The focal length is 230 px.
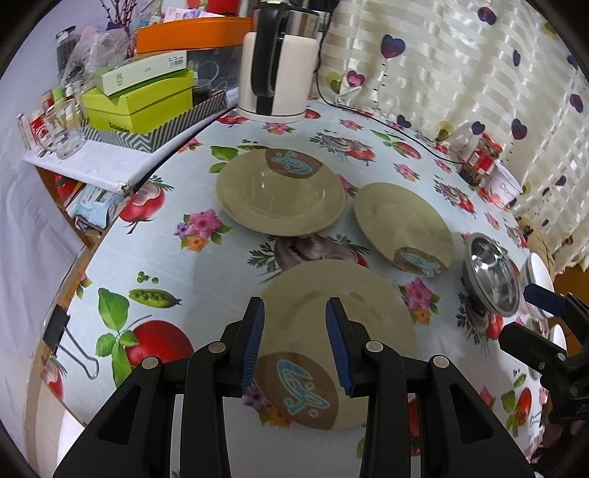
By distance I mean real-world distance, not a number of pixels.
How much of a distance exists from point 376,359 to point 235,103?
56.9cm

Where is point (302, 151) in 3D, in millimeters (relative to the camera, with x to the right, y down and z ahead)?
(15, -147, 328)

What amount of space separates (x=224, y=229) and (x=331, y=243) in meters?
0.113

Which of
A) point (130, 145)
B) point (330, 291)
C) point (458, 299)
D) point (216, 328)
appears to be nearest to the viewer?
point (216, 328)

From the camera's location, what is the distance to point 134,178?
10.20 inches

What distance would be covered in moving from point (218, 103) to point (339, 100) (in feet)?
1.045

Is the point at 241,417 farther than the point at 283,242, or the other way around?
the point at 283,242

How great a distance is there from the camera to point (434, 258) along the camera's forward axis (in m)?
0.232

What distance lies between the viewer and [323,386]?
152mm

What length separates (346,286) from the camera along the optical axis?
0.655 ft

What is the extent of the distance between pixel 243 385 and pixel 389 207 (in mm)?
272

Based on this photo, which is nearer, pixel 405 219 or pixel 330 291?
pixel 330 291

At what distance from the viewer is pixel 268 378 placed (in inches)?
5.70

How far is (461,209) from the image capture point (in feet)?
1.095

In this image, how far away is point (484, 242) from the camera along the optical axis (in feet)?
0.779

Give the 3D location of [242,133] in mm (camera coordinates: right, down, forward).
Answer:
(-85, -191, 340)

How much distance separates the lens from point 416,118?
1.530 ft

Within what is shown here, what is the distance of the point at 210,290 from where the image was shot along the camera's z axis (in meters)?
0.187

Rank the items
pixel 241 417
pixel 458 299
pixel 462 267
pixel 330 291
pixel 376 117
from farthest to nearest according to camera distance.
pixel 376 117
pixel 462 267
pixel 458 299
pixel 330 291
pixel 241 417

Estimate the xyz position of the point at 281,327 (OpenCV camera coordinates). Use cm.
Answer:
(-0.9, 6.4, 17.3)

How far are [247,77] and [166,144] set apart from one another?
18.6 cm

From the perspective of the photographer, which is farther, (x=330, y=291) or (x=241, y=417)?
(x=330, y=291)

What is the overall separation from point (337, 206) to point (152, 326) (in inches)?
8.76
